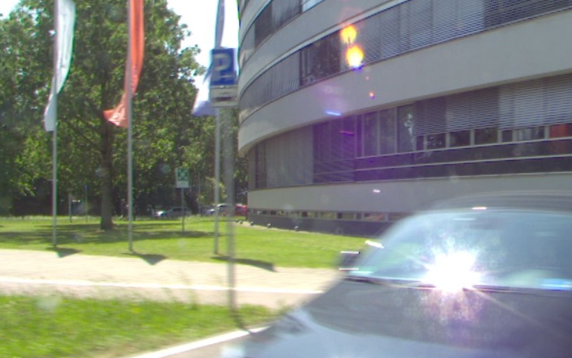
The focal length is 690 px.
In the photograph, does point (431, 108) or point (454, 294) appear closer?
point (454, 294)

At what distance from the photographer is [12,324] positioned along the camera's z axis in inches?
308

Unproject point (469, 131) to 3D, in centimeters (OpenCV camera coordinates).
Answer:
(594, -150, 2152)

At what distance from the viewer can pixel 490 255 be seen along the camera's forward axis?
3.93m

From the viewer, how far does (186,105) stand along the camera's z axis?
31.3m

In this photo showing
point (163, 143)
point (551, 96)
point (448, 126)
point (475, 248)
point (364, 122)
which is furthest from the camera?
point (163, 143)

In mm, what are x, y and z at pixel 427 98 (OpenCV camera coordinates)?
(4805, -2604, 22749)

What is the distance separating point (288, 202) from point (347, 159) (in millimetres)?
7294

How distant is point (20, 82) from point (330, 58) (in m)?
11.8

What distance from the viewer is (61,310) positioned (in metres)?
7.75

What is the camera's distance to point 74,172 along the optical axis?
124ft

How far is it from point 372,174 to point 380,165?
900 millimetres

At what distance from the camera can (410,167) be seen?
24461mm

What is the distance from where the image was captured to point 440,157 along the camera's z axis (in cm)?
2301

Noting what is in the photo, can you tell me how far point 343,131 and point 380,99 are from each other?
445 cm

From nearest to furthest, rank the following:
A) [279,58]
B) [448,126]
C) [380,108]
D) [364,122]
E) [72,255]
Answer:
[72,255], [448,126], [380,108], [364,122], [279,58]

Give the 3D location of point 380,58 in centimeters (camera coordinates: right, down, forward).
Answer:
(355, -428, 2513)

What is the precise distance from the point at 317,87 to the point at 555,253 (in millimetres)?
24914

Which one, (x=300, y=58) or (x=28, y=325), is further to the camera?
(x=300, y=58)

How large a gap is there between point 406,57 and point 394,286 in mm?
20818

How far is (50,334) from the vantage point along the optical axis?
7243 mm

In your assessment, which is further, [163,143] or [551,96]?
[163,143]

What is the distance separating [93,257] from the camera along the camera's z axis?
55.9 ft
